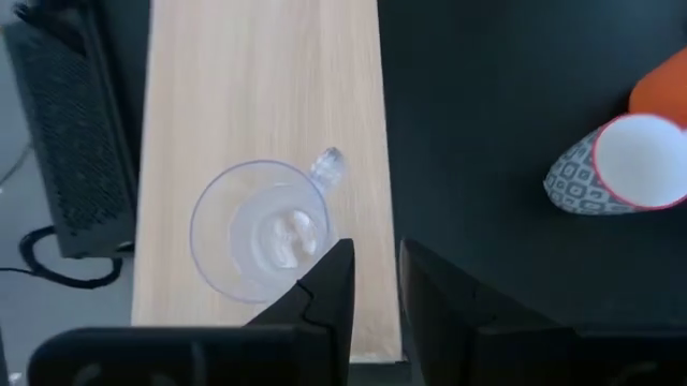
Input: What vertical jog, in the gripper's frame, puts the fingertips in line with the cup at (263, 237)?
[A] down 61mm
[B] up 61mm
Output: A
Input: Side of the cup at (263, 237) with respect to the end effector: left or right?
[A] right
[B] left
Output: B
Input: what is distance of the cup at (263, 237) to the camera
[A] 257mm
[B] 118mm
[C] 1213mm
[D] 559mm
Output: A
